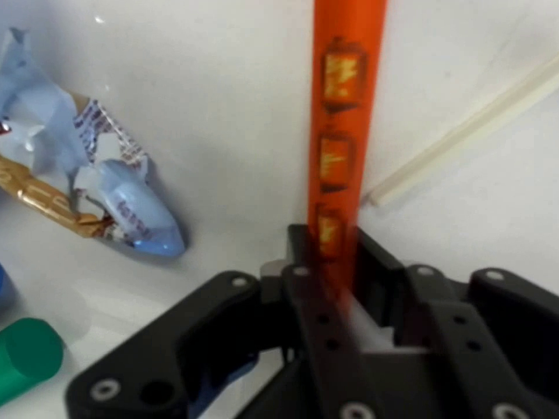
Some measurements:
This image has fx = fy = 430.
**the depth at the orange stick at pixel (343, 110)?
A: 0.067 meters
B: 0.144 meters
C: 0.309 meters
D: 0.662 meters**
B

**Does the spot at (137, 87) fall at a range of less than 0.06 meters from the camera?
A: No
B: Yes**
A

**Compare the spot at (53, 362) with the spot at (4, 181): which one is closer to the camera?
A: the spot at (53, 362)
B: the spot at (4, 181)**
B

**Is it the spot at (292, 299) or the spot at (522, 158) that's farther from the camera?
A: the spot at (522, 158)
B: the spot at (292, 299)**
A

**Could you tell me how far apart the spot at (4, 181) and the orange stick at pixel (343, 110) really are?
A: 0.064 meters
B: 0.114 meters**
B

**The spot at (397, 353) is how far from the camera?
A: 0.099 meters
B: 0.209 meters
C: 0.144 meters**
A

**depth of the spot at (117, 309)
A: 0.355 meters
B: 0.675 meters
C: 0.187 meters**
C

